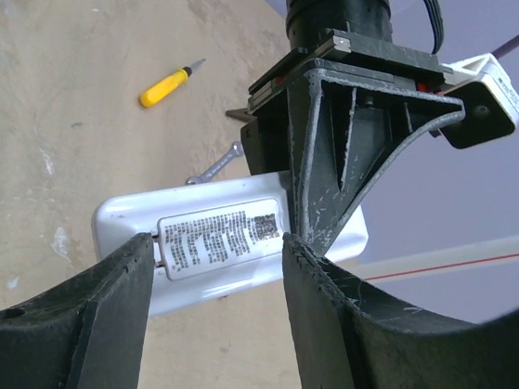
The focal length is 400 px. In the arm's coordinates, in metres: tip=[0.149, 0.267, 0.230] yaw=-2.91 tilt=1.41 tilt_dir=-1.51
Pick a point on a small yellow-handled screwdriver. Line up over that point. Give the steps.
Small yellow-handled screwdriver: pixel (175, 80)
Where the gripper would land: (192, 251)
Gap right in the picture ≈ 0.120 m (as if seen from straight overhead; perspective puts the point's pixel left of the landing spot)
Gap up in the picture ≈ 0.279 m
Picture right, in the arm's axes = (cos(yaw), sin(yaw)) = (cos(-2.91), sin(-2.91)) = (-0.973, -0.230)
Picture up, in the arm's axes = (-sin(yaw), cos(yaw)) = (0.230, -0.973)
Move = gap right * picture right + gap up * picture up = 0.120 * (-0.973, -0.230) + 0.279 * (0.230, -0.973) = (-0.053, -0.299) m
Goal = tip + move = (0.149, 0.267) + (-0.053, -0.299) = (0.096, -0.032) m
Distance to move = sqrt((-0.053)^2 + (-0.299)^2) = 0.304 m
Lined up before moving (within 0.02 m)? 0.304 >= 0.02, so no
